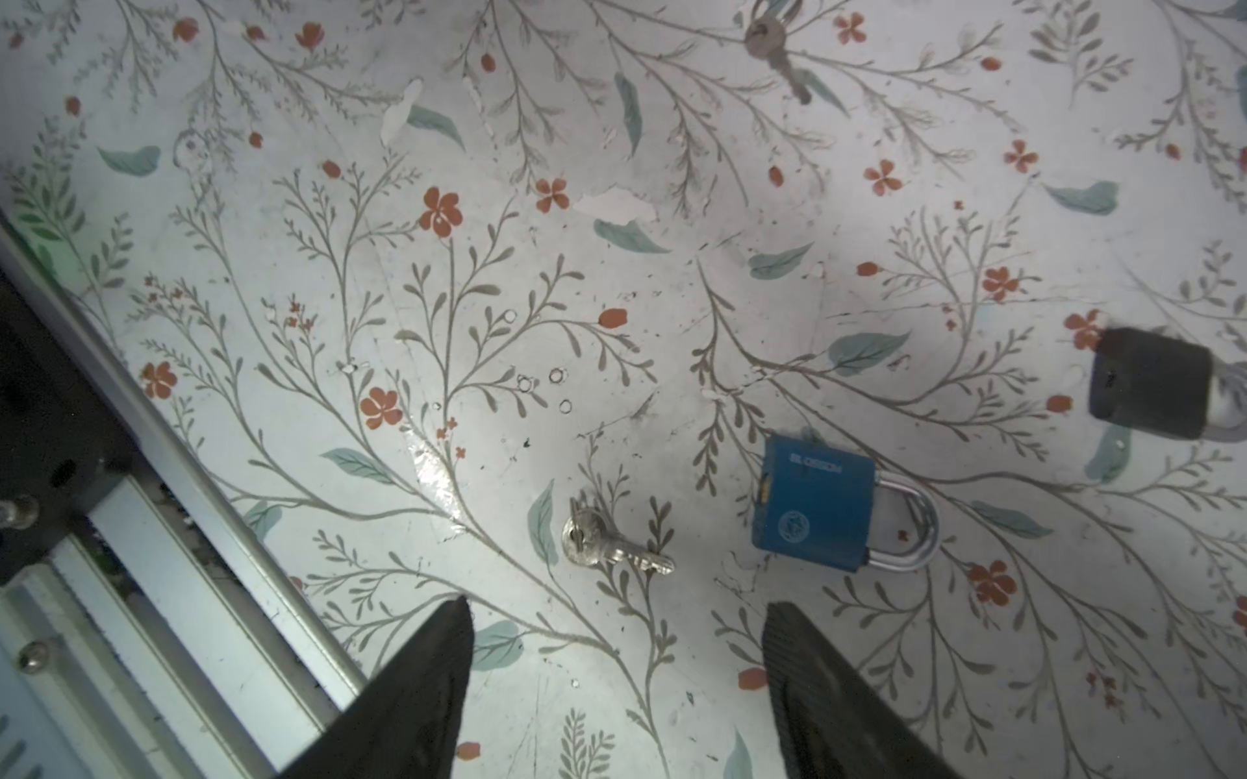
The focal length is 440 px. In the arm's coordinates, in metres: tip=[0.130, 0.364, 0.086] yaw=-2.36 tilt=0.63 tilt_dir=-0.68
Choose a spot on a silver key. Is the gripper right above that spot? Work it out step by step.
Silver key: pixel (595, 544)
Spot straight below the gripper: (629, 556)
Offset right in the picture ~ -0.013 m
Offset up in the picture ~ 0.004 m
Picture right, in the arm's axes = (cos(yaw), sin(yaw)) = (cos(-2.36), sin(-2.36)) = (-0.710, -0.704)
Picture up, in the arm's axes = (-sin(yaw), cos(yaw)) = (0.704, -0.710)
Move = offset right * picture right + offset up * picture up = -0.013 * (-0.710, -0.704) + 0.004 * (0.704, -0.710) = (0.012, 0.006) m
New position = tip + move = (0.130, 0.364) + (0.012, 0.006) = (0.142, 0.370) m
Length of the move = sqrt(0.012**2 + 0.006**2) = 0.013 m
Lined up (within 0.02 m)? 0.013 < 0.02, so yes
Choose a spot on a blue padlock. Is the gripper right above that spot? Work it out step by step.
Blue padlock: pixel (816, 491)
Spot straight below the gripper: (629, 556)
Offset right in the picture ~ 0.064 m
Offset up in the picture ~ 0.023 m
Picture right, in the arm's axes = (cos(yaw), sin(yaw)) = (cos(-2.36), sin(-2.36)) = (-0.710, -0.704)
Picture up, in the arm's axes = (-sin(yaw), cos(yaw)) = (0.704, -0.710)
Move = offset right * picture right + offset up * picture up = 0.064 * (-0.710, -0.704) + 0.023 * (0.704, -0.710) = (-0.029, -0.061) m
New position = tip + move = (0.130, 0.364) + (-0.029, -0.061) = (0.101, 0.303) m
Length of the move = sqrt((-0.029)**2 + (-0.061)**2) = 0.068 m
Lined up (within 0.02 m)? 0.068 >= 0.02, so no
